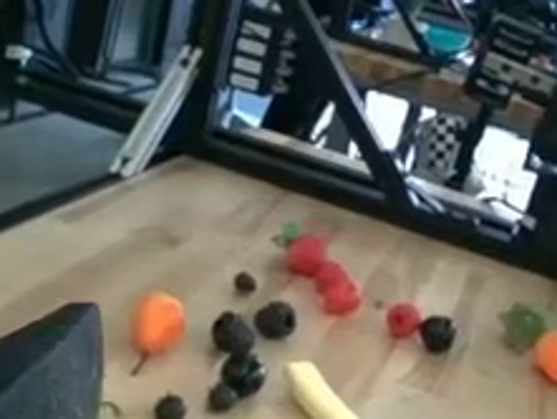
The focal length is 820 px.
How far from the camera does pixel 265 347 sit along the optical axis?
0.50m

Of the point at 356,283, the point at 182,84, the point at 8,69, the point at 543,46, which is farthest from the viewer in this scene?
the point at 8,69

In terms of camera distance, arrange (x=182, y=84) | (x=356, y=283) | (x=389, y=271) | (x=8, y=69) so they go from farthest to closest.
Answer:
(x=8, y=69) > (x=182, y=84) > (x=389, y=271) > (x=356, y=283)

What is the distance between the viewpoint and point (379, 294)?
61.3cm

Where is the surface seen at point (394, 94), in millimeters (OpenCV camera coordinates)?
(245, -242, 1726)

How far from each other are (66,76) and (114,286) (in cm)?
41.8

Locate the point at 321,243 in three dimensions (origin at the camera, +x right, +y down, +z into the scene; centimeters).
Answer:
(3.3, 2.6, 62.3)

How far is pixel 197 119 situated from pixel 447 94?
986 mm

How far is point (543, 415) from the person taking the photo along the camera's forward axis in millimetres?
495

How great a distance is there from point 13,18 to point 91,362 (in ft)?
2.69

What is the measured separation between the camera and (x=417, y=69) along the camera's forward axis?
1.72 metres

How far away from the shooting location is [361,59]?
1736 mm

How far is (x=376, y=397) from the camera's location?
18.68 inches

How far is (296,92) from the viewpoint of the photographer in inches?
32.44

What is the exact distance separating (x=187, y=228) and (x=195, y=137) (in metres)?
0.19

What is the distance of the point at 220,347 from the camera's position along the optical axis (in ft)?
1.58

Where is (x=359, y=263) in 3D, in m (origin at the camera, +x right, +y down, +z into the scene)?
(0.065, 0.043, 0.658)

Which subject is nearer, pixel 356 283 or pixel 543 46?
pixel 543 46

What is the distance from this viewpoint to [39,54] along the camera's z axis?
2.930 feet

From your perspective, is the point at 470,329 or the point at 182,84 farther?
the point at 182,84

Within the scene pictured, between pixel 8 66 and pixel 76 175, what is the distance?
0.22 metres

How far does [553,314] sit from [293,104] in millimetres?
337

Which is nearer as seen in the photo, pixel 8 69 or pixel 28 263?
pixel 28 263
